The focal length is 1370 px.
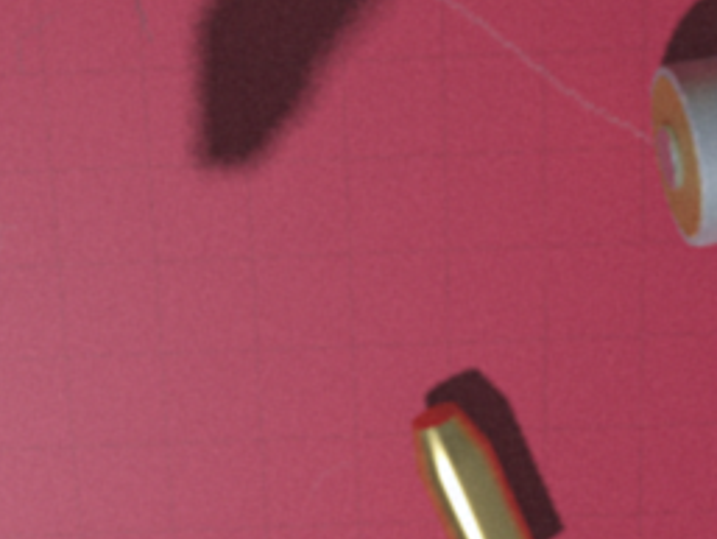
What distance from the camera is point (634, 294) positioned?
8.49 inches

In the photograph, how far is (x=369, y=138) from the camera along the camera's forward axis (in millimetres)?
207

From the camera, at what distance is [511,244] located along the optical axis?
213mm

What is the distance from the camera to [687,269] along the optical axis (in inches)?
8.46

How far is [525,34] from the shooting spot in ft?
0.667

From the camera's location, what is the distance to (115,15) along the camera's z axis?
7.86 inches
